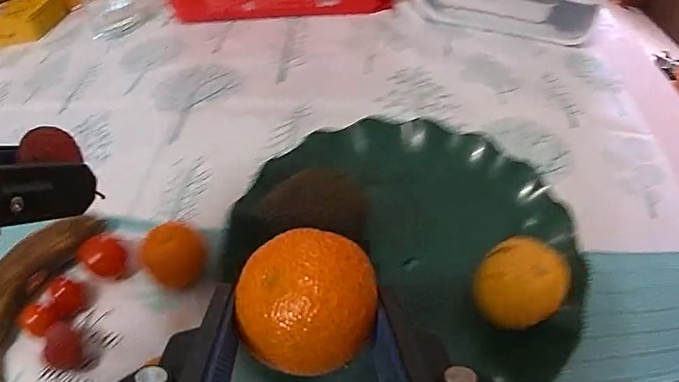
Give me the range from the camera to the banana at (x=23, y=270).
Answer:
257 millimetres
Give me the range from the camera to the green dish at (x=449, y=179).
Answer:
309 millimetres
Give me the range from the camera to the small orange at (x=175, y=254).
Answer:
256 millimetres
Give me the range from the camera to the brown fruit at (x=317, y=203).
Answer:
244 millimetres
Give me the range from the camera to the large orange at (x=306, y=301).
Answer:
96 millimetres
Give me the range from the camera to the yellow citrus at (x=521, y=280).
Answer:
206 millimetres
